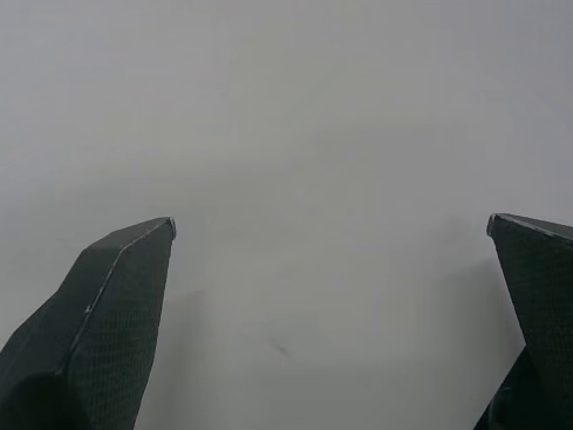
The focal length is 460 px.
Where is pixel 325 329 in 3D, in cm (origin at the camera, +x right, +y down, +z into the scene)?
(0.9, 2.6, 10.7)

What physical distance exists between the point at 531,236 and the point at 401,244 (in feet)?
0.10

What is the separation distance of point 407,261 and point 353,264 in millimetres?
13

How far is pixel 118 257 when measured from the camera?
0.07 meters

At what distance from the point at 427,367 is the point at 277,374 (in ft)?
0.11

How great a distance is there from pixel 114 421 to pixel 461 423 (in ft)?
0.22

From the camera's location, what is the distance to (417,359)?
0.332ft

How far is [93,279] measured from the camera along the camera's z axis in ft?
0.22

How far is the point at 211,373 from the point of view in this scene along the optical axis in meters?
0.10

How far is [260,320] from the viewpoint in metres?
0.11

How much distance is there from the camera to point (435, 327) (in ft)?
0.34

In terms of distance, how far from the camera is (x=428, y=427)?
9.6cm

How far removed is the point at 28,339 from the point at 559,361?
8.0cm

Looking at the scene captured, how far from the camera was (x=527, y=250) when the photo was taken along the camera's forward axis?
0.286ft

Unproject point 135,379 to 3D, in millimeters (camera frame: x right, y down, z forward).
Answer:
(-25, 27, 76)

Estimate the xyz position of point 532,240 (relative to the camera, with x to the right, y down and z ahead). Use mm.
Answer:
(45, 5, 86)

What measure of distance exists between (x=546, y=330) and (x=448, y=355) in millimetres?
25

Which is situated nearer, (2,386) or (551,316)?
(2,386)

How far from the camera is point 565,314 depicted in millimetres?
74
